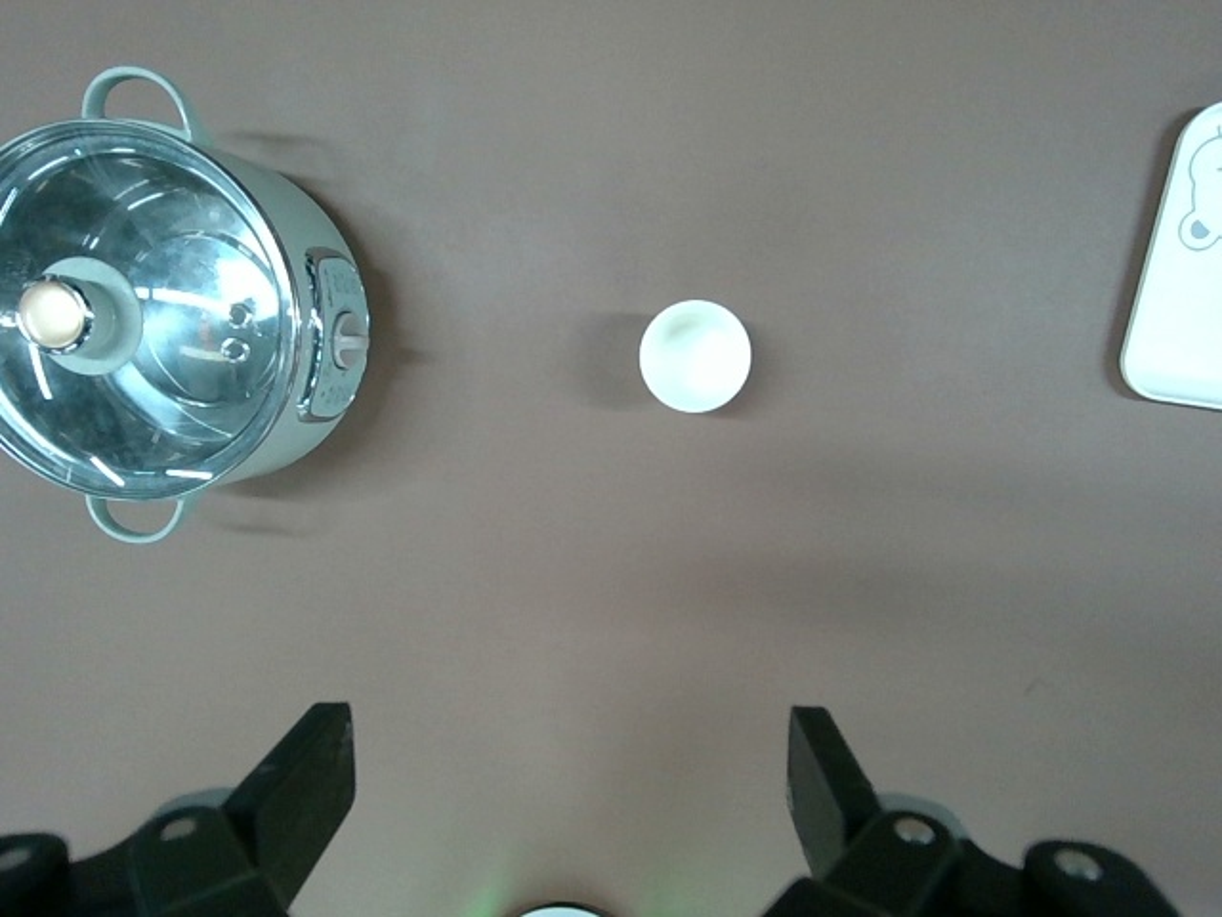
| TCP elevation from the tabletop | 0.449 m |
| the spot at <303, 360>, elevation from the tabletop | 0.123 m |
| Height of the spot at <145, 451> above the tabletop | 0.095 m |
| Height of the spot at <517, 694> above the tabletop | 0.000 m |
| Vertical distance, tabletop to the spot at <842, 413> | 0.000 m |
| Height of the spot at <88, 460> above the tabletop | 0.119 m |
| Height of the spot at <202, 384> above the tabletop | 0.052 m |
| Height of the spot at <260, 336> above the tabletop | 0.052 m |
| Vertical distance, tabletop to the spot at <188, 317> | 0.053 m |
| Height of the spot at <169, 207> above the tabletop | 0.073 m |
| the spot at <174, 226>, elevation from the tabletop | 0.060 m |
